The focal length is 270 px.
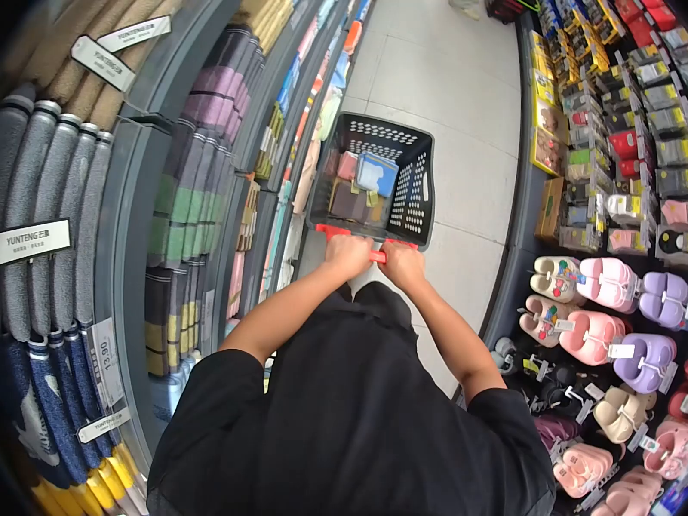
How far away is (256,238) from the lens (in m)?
0.714

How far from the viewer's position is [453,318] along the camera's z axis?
451 mm

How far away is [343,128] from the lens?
100.4 cm

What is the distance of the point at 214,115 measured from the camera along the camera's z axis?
320mm

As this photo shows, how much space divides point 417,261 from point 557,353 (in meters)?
1.315

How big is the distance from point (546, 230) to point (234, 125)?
176.6 cm

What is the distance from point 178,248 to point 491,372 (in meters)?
0.526

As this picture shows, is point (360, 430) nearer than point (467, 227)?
Yes

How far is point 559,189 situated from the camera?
1.259 m

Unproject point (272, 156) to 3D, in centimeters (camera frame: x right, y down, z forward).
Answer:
(-20.1, -28.4, 68.6)

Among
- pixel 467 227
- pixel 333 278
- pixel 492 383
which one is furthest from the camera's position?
pixel 467 227

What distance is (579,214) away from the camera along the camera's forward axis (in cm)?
109.5

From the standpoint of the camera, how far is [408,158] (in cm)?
118.3

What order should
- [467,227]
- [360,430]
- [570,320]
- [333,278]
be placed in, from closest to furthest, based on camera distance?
[360,430], [333,278], [570,320], [467,227]

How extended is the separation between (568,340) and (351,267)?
1.159m

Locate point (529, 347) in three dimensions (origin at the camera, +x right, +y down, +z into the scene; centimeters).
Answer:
(112.8, 54.1, 125.2)

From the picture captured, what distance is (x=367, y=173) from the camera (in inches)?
48.64

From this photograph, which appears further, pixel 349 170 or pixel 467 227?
pixel 467 227

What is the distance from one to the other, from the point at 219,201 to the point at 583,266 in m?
1.361

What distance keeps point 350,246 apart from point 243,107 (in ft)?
1.153

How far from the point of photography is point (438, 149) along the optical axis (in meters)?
1.515

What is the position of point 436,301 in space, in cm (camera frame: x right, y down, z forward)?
(17.7, 8.3, 48.0)
